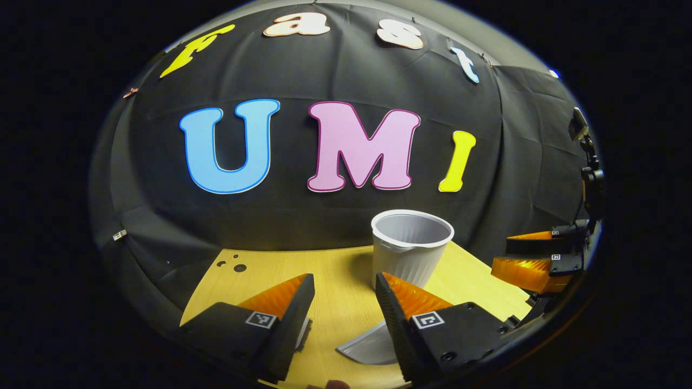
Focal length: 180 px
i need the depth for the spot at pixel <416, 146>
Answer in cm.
Somewhere near 47 cm.
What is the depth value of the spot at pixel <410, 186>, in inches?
I'd estimate 20 in.
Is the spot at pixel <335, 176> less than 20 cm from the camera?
no
